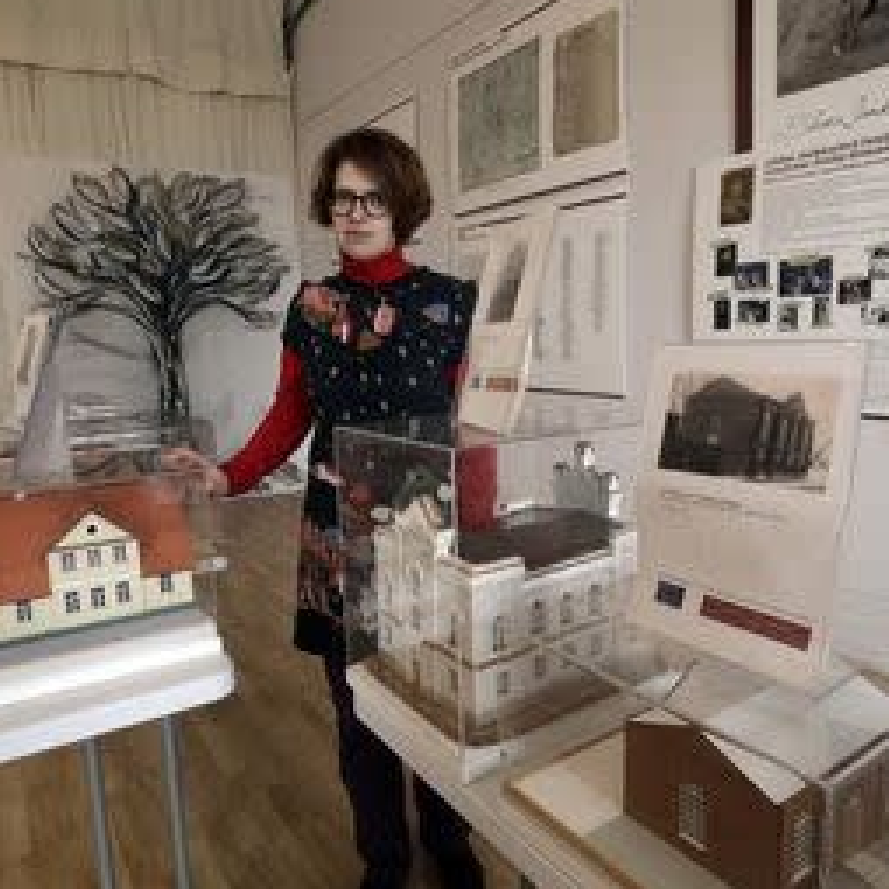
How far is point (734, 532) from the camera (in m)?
0.671
